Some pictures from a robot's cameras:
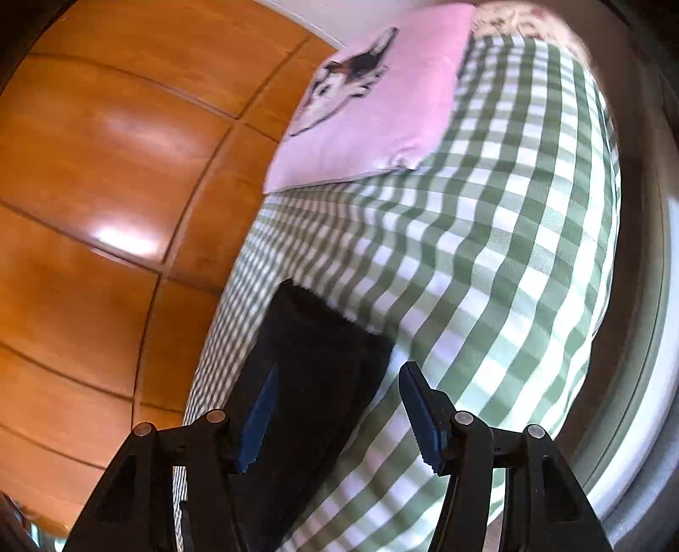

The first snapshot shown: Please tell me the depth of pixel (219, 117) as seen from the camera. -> 18.4 inches
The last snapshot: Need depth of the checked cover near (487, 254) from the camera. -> 5.3 inches
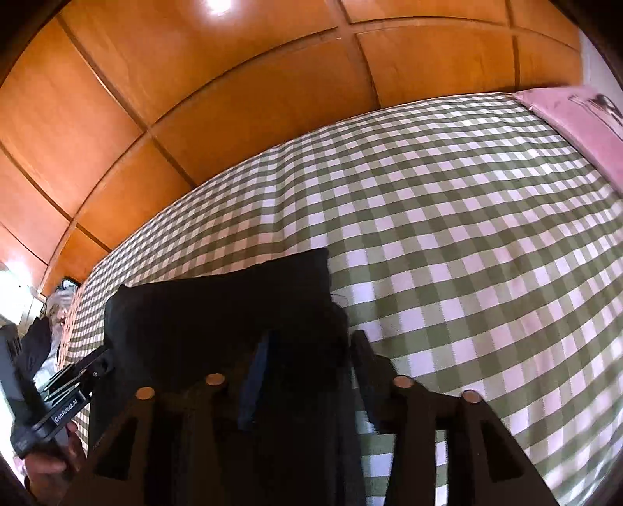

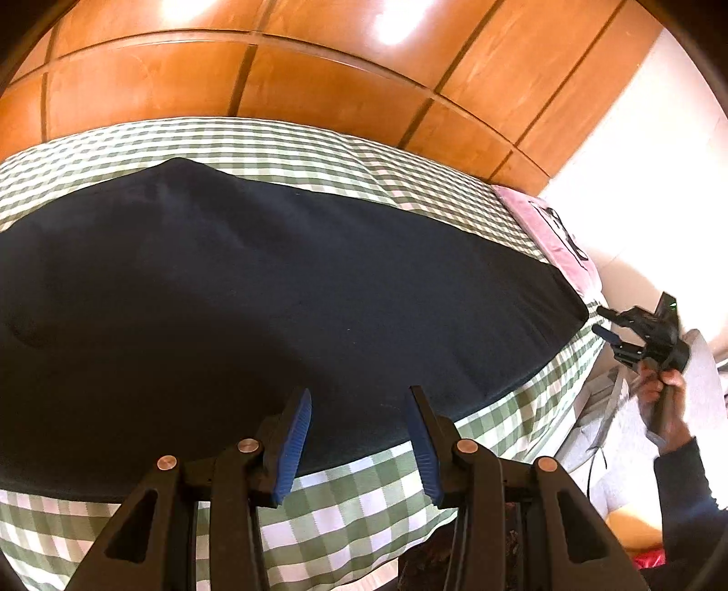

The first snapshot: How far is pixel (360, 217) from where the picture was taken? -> 9.5 inches
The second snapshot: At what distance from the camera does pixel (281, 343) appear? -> 6.2 inches
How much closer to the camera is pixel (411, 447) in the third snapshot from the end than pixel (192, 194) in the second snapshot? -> 9.5 inches
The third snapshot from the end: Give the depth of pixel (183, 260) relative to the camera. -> 21.3 inches
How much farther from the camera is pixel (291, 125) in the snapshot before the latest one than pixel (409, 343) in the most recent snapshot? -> 6.3 inches
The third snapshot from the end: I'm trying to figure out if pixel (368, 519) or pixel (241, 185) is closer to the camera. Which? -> Pixel (368, 519)
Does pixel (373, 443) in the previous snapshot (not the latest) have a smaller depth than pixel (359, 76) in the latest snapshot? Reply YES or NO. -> YES
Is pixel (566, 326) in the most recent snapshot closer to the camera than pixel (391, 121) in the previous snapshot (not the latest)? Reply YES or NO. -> NO
